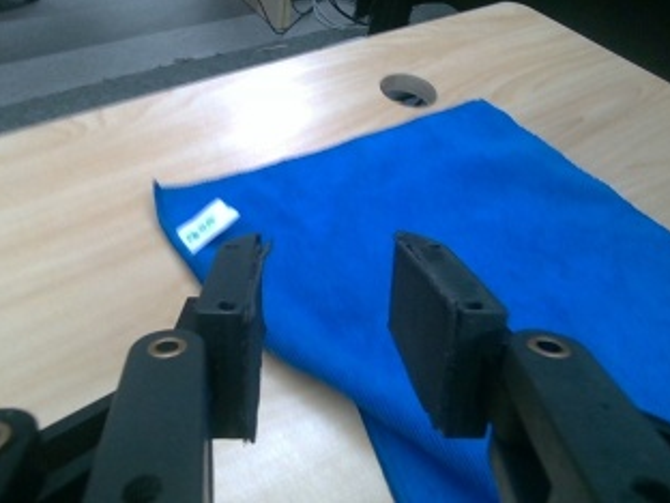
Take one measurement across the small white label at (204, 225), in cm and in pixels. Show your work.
Real size ~ 3.7 cm
Endpoints: (182, 243), (230, 206)
Size in pixels = sqrt((230 - 182)**2 + (243 - 206)**2) = 61 px
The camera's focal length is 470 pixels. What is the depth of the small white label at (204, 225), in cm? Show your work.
Distance from the camera = focal length * real size / size in pixels = 470 * 3.7 / 61 = 28.5 cm
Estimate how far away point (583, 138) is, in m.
0.374
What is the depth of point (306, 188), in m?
0.308
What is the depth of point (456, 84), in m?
0.407
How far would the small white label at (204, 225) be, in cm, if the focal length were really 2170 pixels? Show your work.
Distance from the camera = focal length * real size / size in pixels = 2170 * 3.7 / 61 = 131.6 cm
